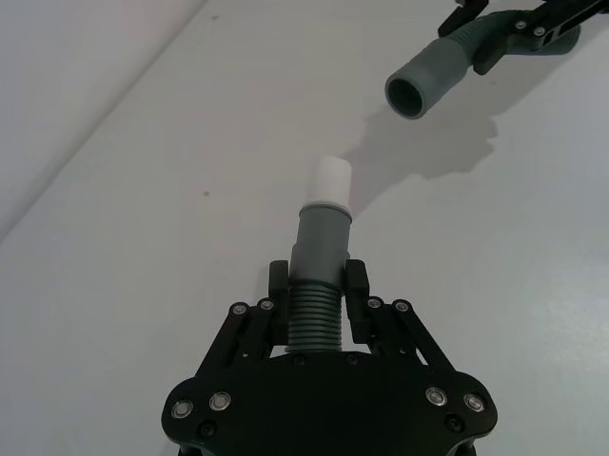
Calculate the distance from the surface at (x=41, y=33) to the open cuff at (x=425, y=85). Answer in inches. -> 12.9 inches
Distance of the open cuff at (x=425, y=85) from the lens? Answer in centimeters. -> 18.8 centimeters
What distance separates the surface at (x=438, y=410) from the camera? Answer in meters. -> 0.098 meters
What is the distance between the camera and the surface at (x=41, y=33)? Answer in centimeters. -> 31.7 centimeters
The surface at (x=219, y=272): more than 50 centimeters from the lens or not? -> no
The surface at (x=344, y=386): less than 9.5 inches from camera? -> yes
